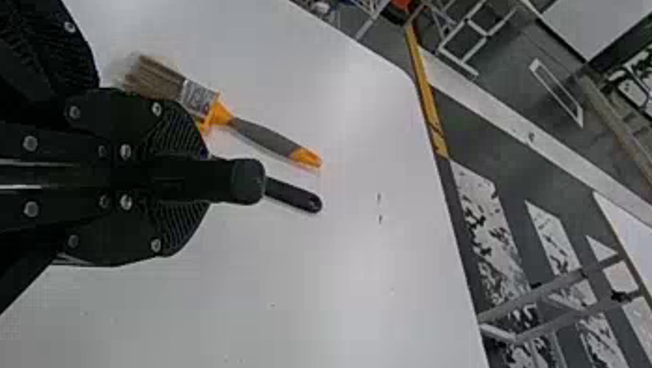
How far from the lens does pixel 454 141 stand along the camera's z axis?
261.9 centimetres

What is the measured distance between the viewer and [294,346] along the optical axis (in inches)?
13.62

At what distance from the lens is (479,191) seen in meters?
2.386

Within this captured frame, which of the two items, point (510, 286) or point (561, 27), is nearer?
point (510, 286)

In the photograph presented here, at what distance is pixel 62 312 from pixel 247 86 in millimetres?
331

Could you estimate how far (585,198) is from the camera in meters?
3.505

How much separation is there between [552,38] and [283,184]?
8.190m

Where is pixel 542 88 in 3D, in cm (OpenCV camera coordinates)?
(276.2, -121.6, 506.8)

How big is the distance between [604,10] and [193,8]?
319.81 inches

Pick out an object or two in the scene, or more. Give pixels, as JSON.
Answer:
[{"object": "handle", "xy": [243, 182]}]

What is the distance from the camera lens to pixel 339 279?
41.8 centimetres

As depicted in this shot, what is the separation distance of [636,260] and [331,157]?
932 millimetres

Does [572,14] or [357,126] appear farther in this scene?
[572,14]

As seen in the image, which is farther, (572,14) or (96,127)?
(572,14)

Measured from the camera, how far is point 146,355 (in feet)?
0.920

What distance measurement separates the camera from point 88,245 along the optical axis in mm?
156

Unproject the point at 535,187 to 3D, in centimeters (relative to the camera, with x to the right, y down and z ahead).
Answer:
(154.0, 2.7, 295.0)

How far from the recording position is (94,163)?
15.5 cm
